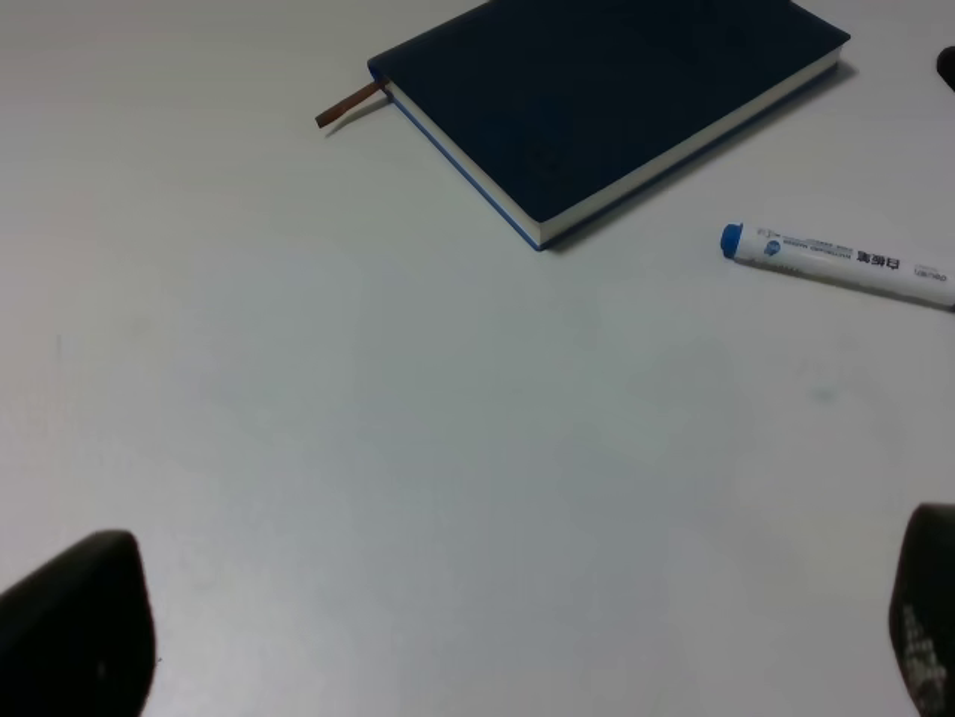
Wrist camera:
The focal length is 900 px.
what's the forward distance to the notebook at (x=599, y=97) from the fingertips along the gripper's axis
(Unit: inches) 15.3 inches
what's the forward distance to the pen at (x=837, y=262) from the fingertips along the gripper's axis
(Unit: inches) 11.9 inches
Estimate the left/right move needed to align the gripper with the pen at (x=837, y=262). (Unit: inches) Right: 6.3 inches
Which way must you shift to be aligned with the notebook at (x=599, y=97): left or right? Right
